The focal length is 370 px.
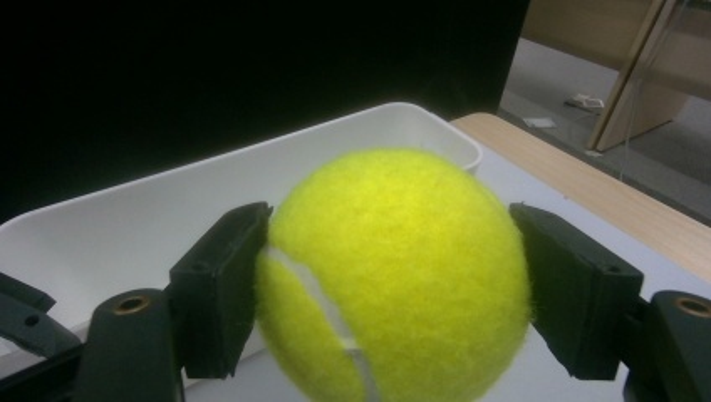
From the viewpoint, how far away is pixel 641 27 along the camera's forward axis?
1.278 m

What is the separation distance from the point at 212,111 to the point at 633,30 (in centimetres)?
148.8

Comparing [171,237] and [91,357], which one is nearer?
[91,357]

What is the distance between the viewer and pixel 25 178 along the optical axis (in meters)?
0.930

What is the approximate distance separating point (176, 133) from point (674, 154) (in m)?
1.949

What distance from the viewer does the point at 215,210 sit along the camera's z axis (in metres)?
0.256

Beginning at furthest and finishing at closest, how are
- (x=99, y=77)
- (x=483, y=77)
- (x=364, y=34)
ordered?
(x=483, y=77)
(x=364, y=34)
(x=99, y=77)

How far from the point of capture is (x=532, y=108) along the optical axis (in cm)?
189.0

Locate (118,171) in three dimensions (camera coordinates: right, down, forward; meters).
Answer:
(-0.669, -0.082, 1.024)

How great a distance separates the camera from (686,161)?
1.511 meters

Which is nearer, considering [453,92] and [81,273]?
[81,273]

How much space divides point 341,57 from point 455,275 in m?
1.188

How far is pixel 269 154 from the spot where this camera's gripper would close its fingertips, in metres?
0.166

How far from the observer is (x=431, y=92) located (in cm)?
147.1

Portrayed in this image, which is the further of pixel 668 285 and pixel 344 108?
pixel 344 108

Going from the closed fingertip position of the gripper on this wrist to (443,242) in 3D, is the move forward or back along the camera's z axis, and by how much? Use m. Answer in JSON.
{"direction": "back", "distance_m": 0.050}

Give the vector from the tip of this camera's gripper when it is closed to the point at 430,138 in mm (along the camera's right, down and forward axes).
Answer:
(50, -56, 174)

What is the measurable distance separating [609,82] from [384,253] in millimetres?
2594

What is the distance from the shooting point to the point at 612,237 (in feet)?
1.021

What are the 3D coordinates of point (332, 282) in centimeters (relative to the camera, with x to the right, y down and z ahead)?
(-0.4, 1.4, 6.1)

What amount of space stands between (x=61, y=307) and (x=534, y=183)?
399mm

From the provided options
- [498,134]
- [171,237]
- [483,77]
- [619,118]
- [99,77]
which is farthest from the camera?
[619,118]

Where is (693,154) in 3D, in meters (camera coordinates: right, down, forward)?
(1.446, -0.195, 1.548)

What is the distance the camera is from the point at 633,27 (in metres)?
1.310

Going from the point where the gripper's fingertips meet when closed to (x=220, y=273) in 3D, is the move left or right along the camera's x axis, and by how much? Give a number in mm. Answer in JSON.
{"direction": "left", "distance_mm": 29}

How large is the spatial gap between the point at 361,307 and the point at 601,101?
7.635 ft

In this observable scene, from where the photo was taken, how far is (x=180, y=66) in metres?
0.927
